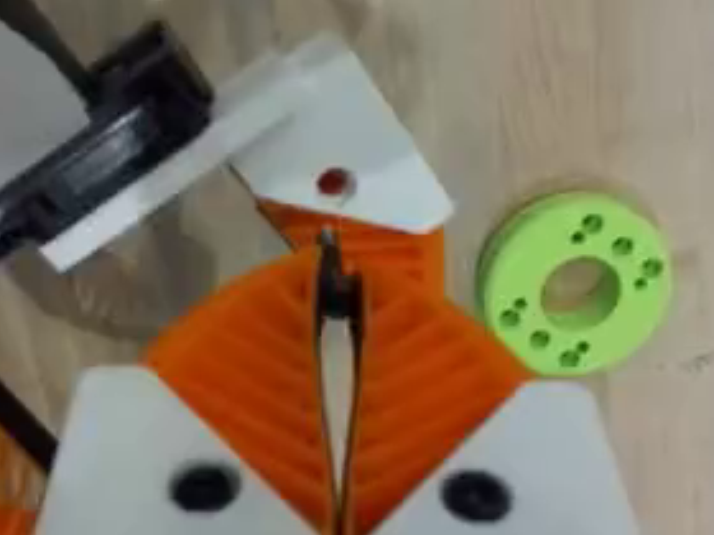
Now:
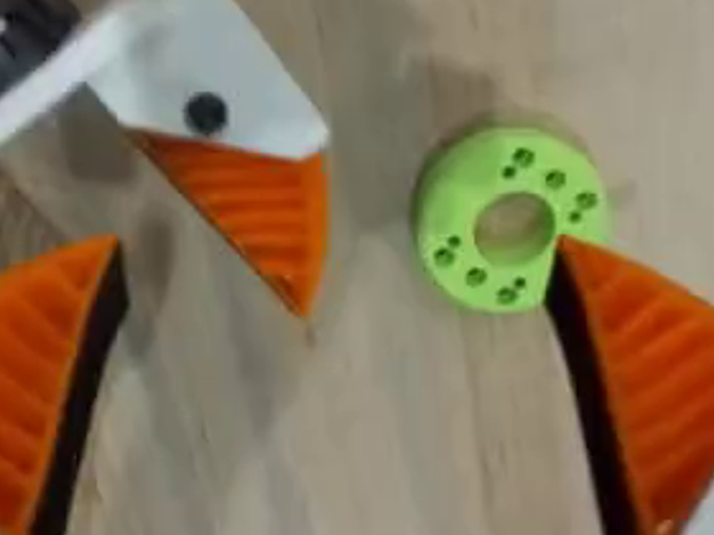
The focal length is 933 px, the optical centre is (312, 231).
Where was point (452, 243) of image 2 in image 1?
[518, 305]
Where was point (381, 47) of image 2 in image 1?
[455, 111]
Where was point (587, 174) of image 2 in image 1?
[653, 241]
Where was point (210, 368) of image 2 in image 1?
hidden
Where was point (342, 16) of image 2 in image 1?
[419, 80]
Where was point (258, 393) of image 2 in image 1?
hidden
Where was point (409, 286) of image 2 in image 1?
hidden
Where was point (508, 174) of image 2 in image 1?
[576, 239]
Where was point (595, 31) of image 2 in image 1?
[665, 103]
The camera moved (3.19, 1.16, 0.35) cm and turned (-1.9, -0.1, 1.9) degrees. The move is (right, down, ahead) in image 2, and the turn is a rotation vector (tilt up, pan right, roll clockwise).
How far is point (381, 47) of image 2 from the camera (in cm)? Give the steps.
Same point in image 1: (455, 111)
Lens distortion: small
With the camera's turn undone = (455, 111) rotated by (1.9, 0.1, -1.9) degrees = (453, 75)
Shift in x = 453 - 381 = 72 px
Pixels from centre = 453 - 312 = 141 px
Depth = (focal length * move right - pixels from centre * move ahead) / shift = (933 * 3.19 - 141 * 0.35) / 72 = (2976.27 - 49.35) / 72 = 2926.92 / 72 = 40.7 cm
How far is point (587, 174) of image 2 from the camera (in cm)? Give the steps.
Same point in image 1: (653, 241)
Lens distortion: small
With the camera's turn undone = (653, 241) rotated by (1.9, 0.1, -1.9) degrees = (655, 199)
Shift in x = 655 - 587 = 68 px
Pixels from centre = 655 - 312 = 343 px
Depth = (focal length * move right - pixels from centre * move ahead) / shift = (933 * 3.19 - 343 * 0.35) / 68 = (2976.27 - 120.05) / 68 = 2856.22 / 68 = 42.0 cm
